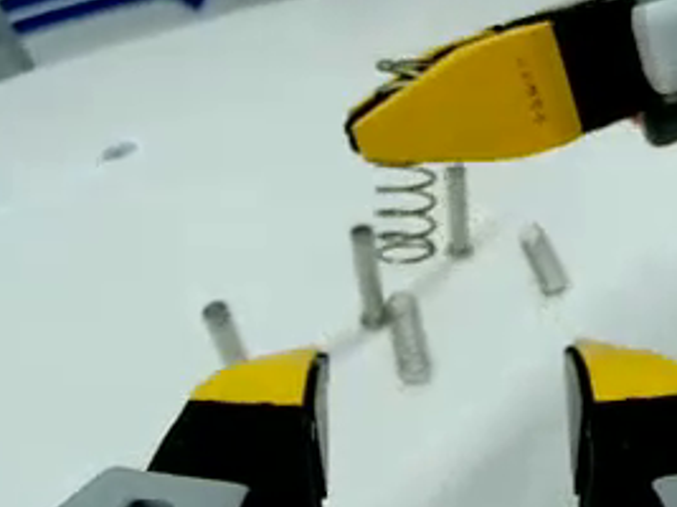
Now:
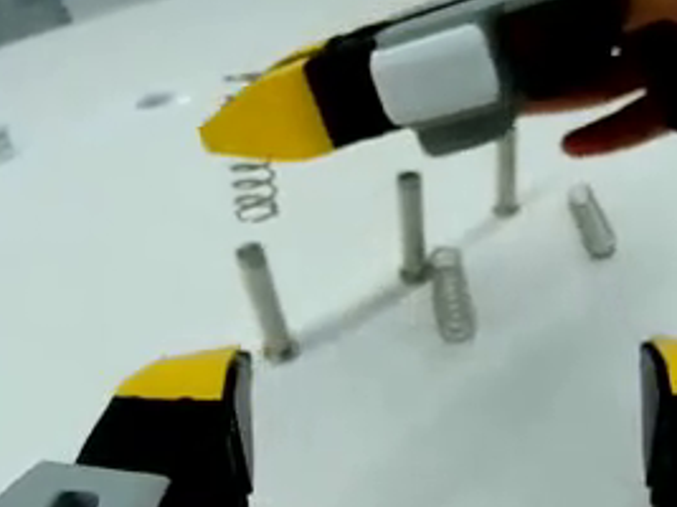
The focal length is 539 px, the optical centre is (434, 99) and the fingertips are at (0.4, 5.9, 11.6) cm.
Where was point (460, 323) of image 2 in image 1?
[419, 366]
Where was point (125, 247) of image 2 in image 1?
[102, 303]
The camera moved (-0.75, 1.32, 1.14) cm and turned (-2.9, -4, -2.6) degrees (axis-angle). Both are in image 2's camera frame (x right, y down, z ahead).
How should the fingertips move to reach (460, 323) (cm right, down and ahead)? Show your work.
Same point in image 1: (419, 366)
Lens distortion: too large to triangulate
Depth ≈ 22.4 cm
Right of the camera ≈ 1.1 cm
Down from the camera ≈ 10.0 cm
From the fingertips = (right, down, depth) - fingertips = (1.1, 10.0, 22.4) - (0.4, 5.9, 11.6) = (0.7, 4.1, 10.8) cm
Between the fingers? no
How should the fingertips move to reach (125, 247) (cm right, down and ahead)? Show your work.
Same point in image 1: (102, 303)
Lens distortion: too large to triangulate
Depth ≈ 27.6 cm
Right of the camera ≈ -18.5 cm
Down from the camera ≈ 8.9 cm
From the fingertips = (right, down, depth) - fingertips = (-18.5, 8.9, 27.6) - (0.4, 5.9, 11.6) = (-18.9, 3.0, 16.0) cm
Between the fingers? no
